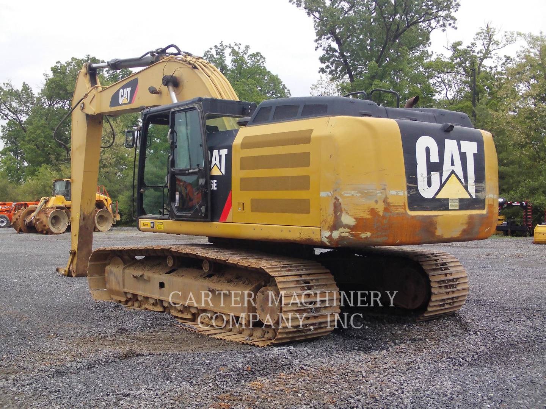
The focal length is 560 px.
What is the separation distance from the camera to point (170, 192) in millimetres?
7035

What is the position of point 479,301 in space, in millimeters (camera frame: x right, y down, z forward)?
(3019, 1419, 8164)

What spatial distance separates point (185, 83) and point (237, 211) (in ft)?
8.87

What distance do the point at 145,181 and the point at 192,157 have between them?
1323 mm

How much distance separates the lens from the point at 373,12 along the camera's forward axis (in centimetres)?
3431

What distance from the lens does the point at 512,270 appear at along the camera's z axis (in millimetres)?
12039

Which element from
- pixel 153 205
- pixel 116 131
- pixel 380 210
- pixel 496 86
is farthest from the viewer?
pixel 116 131

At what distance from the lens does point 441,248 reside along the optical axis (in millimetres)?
17234

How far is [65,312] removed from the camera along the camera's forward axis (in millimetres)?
7535

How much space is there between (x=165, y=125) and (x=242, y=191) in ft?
7.36

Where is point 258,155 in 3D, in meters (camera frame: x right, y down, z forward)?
(-0.15, -0.52, 5.91)

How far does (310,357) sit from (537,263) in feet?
33.9

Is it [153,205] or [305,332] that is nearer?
[305,332]

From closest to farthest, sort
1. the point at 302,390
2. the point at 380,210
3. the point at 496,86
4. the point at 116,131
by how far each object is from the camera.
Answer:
the point at 302,390, the point at 380,210, the point at 496,86, the point at 116,131

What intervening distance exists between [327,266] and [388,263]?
2.62 feet

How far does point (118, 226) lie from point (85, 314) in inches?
1089

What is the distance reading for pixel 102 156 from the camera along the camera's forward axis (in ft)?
136

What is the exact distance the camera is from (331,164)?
5219 mm

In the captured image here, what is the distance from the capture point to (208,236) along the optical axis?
6.94 metres

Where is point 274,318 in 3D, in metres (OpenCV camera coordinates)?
(0.01, 1.14, 5.54)

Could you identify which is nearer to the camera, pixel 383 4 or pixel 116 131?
pixel 383 4

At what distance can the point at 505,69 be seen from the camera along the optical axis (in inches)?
1331

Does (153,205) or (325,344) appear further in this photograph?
(153,205)
